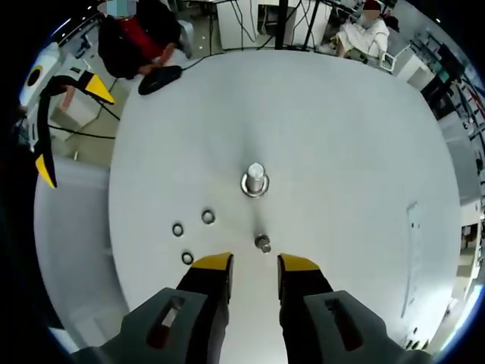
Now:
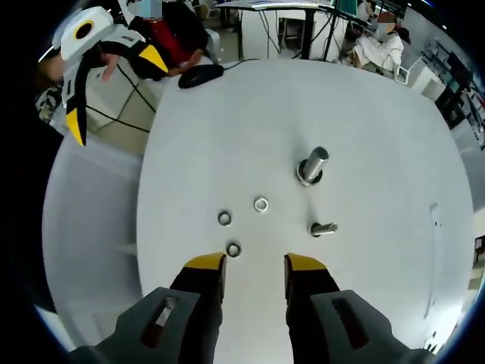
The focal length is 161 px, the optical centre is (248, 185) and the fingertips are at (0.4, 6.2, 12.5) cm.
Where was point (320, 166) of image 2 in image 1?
[260, 180]
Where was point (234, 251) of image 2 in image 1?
[188, 260]
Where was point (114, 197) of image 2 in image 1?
[89, 209]
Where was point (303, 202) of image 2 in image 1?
[250, 214]
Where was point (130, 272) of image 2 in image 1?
[111, 273]
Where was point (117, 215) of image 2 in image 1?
[94, 224]
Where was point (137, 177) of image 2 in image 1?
[107, 190]
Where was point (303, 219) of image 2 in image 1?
[250, 231]
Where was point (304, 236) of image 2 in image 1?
[251, 248]
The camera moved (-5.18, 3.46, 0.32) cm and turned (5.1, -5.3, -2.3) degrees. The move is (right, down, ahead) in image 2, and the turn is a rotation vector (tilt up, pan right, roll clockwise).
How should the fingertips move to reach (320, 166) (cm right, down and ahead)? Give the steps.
Same point in image 1: (260, 180)
Lens distortion: too large to triangulate
Depth ≈ 15.9 cm
Right of the camera ≈ 7.6 cm
Down from the camera ≈ -2.0 cm
From the fingertips = (right, down, depth) - fingertips = (7.6, -2.0, 15.9) - (0.4, 6.2, 12.5) = (7.2, -8.2, 3.4) cm
If I closed now, would that point be between the fingertips? no
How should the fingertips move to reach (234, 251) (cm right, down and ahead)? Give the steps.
Same point in image 1: (188, 260)
Lens distortion: too large to triangulate
Depth ≈ 18.9 cm
Right of the camera ≈ -1.8 cm
Down from the camera ≈ 8.3 cm
From the fingertips = (right, down, depth) - fingertips = (-1.8, 8.3, 18.9) - (0.4, 6.2, 12.5) = (-2.2, 2.1, 6.4) cm
If I closed now, would that point be between the fingertips? no
